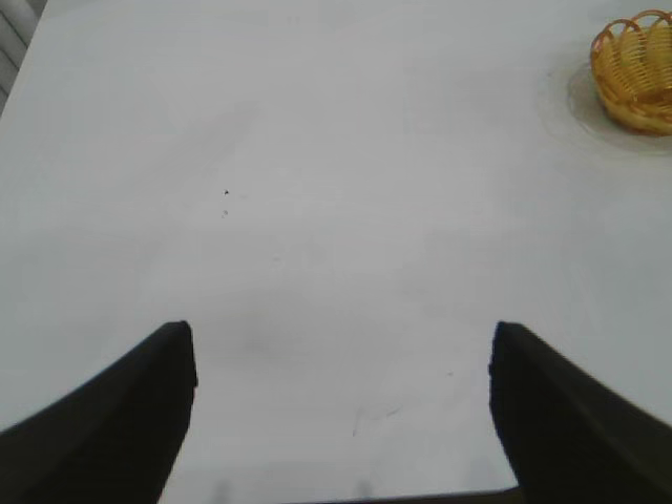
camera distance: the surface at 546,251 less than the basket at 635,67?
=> yep
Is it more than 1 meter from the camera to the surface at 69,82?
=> nope
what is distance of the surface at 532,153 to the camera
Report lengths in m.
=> roughly 0.448 meters
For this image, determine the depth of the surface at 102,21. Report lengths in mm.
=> roughly 568 millimeters
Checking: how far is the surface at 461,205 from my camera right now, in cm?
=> roughly 42.2 centimeters
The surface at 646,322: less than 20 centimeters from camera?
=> nope
